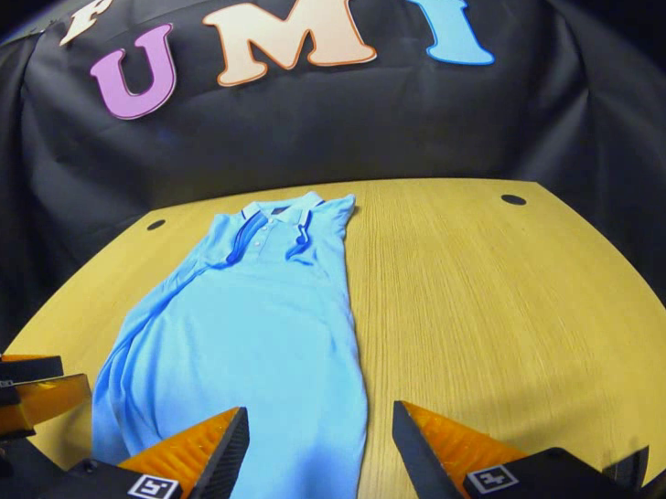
distance from camera to point (223, 99) in inches?
=> 23.0
Tell me which of point (105, 252) and point (417, 297) is more distant from the lens.
=> point (105, 252)
Say how much deeper point (502, 126) sits than point (350, 352). In inches, please.
=> 12.8
Along the viewing direction, how far away is point (201, 171) in inches?
=> 27.5
How far does the camera sit from point (302, 250) in inches?
=> 16.4
How far from point (201, 171) is point (302, 250) in inches?
=> 18.8
